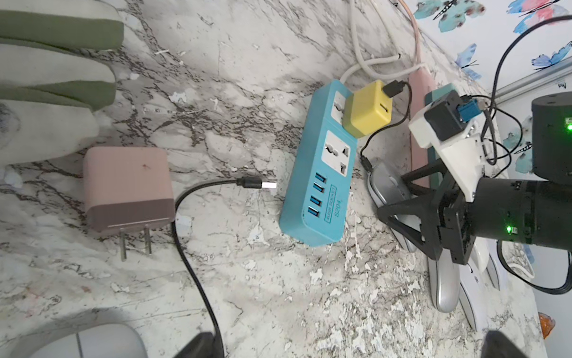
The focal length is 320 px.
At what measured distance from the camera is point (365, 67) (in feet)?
1.310

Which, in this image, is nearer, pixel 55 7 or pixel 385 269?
pixel 55 7

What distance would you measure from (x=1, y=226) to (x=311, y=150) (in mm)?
201

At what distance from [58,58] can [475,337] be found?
1.771 feet

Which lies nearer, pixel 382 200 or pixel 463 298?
pixel 382 200

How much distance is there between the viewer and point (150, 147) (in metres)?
0.218

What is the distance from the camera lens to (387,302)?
0.340m

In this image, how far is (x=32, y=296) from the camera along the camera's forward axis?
19.2cm

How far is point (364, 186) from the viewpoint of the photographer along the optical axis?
365 millimetres

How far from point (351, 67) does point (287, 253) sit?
238 mm

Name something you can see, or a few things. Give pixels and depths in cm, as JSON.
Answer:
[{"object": "yellow cube charger", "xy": [371, 106], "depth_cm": 28.9}, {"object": "turquoise plastic power strip", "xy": [319, 189], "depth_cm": 28.5}]

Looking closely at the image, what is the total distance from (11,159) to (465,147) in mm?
306

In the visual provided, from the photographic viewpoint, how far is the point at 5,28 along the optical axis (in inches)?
7.92

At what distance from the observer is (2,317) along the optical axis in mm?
185

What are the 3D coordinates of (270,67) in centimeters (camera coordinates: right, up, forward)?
(-1.2, 10.4, 32.2)

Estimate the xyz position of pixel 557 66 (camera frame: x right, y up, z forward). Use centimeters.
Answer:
(68.4, 26.6, 67.8)

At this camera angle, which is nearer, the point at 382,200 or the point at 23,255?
the point at 23,255

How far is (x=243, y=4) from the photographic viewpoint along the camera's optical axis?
1.051 feet
